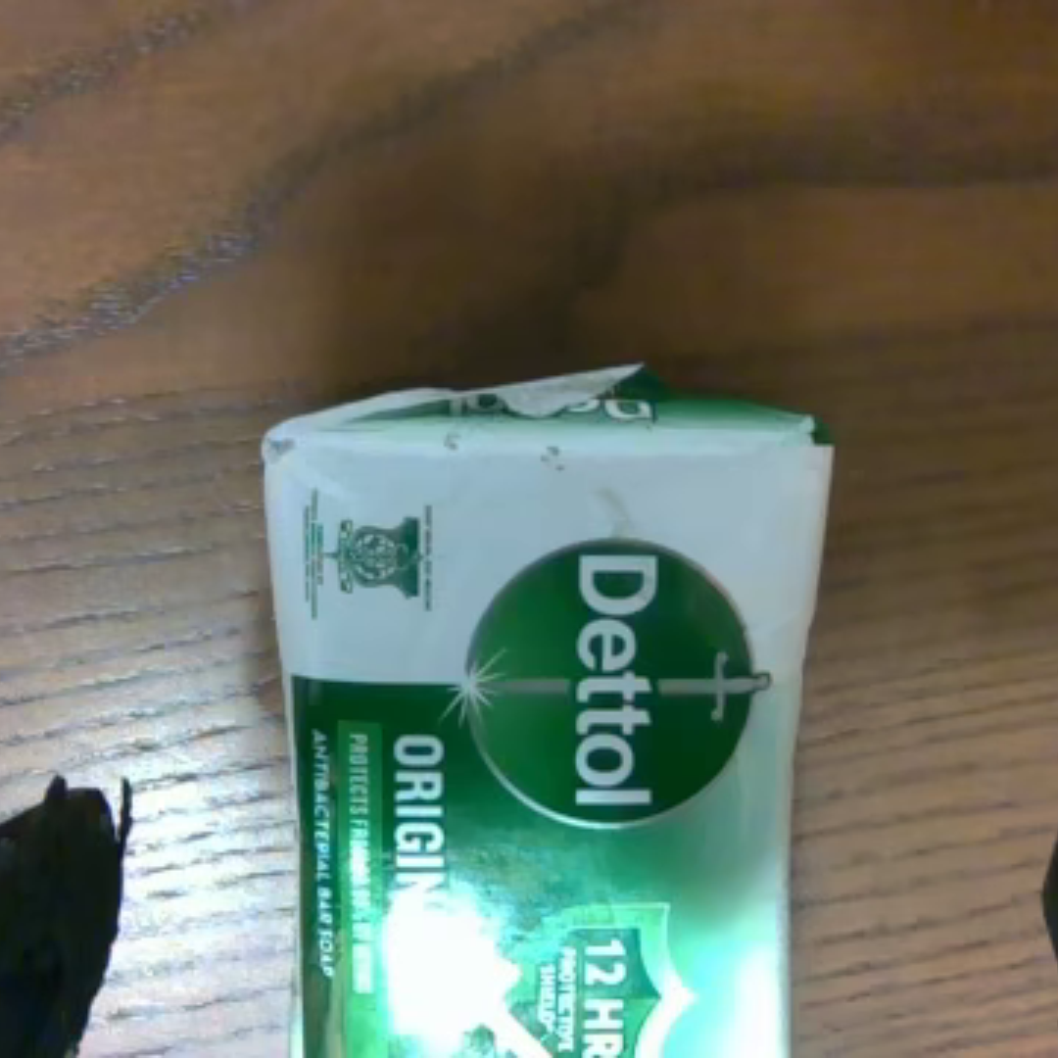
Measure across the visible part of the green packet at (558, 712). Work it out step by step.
Real size ≈ 5.0 cm
Endpoints: (289, 712), (797, 712)
Size in the image = 797 - 289 = 508 px
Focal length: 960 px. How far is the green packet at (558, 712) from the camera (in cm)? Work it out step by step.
Depth = focal length · real size / size in the image = 960 · 5.0 / 508 = 9.4 cm
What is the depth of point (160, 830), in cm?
12.1
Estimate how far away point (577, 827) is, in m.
0.092
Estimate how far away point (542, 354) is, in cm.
11.5
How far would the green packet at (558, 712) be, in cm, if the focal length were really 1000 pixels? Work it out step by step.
Depth = focal length · real size / size in the image = 1000 · 5.0 / 508 = 9.8 cm
